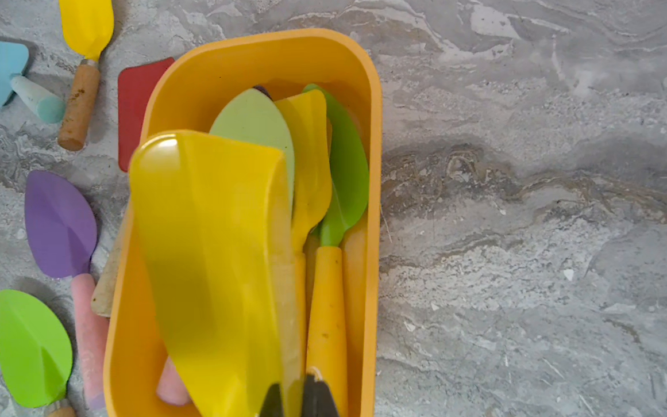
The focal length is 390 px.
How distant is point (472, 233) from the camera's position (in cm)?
25.8

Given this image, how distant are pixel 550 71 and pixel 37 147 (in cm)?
46.7

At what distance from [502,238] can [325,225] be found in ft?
0.368

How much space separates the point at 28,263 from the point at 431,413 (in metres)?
0.373

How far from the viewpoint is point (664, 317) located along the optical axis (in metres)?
0.228

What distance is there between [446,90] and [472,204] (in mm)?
78

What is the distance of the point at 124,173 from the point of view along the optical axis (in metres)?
0.342

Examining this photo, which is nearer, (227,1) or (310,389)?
(310,389)

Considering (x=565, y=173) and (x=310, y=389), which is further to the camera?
(x=565, y=173)

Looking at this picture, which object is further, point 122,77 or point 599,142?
point 122,77

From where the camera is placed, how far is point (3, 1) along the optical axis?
1.434 feet

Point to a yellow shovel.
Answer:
(212, 248)

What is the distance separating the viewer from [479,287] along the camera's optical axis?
252mm

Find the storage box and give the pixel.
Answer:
(370, 141)

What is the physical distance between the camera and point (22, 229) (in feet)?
1.184

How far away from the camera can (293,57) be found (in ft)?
0.843

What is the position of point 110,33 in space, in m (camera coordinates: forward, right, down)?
(0.364, -0.228, -0.167)

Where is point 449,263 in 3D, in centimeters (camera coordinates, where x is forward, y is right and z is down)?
(25.8, 7.3, 3.2)

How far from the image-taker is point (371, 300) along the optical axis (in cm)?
20.0
